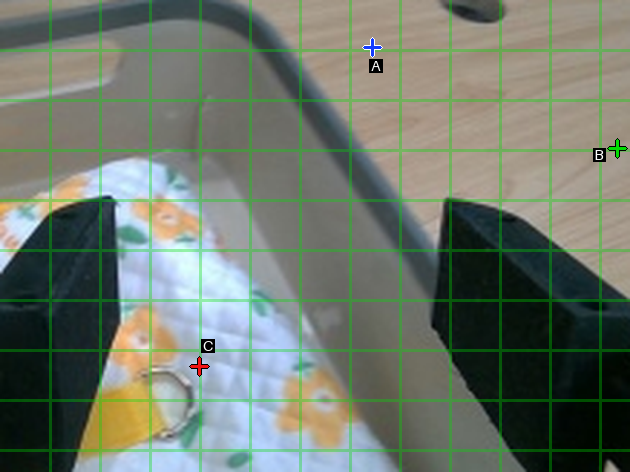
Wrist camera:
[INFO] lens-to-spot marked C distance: 0.221 m
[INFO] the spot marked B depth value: 0.390 m
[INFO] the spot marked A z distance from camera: 0.407 m
